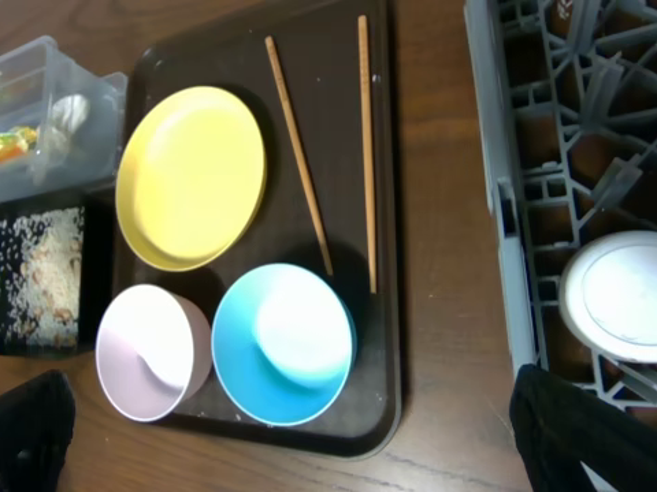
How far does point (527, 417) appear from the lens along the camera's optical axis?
0.292ft

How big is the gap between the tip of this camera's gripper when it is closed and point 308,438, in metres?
0.292

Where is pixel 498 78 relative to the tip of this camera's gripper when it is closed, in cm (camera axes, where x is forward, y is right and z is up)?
(15.6, 10.2, 12.5)

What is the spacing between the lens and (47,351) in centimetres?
48.6

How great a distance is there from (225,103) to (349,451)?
32.5 cm

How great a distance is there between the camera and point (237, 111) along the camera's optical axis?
410mm

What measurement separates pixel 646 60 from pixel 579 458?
11.99 inches

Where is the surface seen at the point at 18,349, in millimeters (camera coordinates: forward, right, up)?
(514, -386, -129)

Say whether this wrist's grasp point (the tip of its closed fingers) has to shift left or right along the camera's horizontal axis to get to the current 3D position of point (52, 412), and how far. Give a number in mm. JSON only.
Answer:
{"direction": "left", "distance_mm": 47}

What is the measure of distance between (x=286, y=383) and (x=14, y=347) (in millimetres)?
390

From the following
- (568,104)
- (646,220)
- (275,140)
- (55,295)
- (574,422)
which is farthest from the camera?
(55,295)

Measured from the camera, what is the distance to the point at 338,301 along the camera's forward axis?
0.319m

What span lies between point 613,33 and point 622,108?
0.052 meters

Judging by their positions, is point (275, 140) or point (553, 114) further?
point (275, 140)

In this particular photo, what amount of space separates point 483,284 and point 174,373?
28.5 centimetres

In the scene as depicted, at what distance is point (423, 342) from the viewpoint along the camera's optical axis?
0.338m

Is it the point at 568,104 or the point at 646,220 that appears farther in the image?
the point at 568,104

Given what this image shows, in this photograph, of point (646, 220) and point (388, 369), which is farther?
point (388, 369)

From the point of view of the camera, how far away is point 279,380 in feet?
1.218

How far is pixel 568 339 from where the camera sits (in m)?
0.301

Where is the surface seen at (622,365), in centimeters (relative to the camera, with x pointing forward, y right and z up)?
(27.5, 17.0, -7.0)

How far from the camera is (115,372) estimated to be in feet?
1.352

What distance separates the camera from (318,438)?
35.7 centimetres

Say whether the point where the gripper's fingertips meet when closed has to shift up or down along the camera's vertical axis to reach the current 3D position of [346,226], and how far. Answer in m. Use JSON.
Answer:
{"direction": "up", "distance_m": 0.051}

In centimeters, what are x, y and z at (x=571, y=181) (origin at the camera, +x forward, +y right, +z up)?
(29.9, 15.4, 4.2)

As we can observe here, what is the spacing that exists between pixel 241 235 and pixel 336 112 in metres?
0.136

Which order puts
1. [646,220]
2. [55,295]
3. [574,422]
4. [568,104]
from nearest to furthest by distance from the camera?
[574,422] → [646,220] → [568,104] → [55,295]
